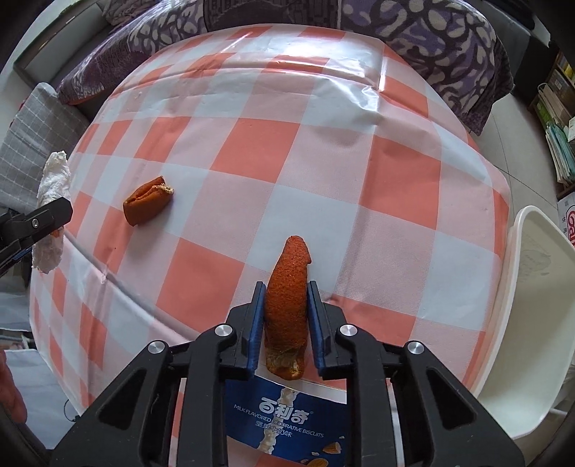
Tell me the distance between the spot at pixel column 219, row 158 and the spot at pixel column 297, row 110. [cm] 7.3 cm
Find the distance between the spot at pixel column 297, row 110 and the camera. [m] 0.158 m
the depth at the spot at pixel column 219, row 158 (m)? 0.162 m
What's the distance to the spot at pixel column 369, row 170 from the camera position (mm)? 136 mm
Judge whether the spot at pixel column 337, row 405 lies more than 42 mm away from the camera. Yes
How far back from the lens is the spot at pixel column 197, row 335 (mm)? 128 mm
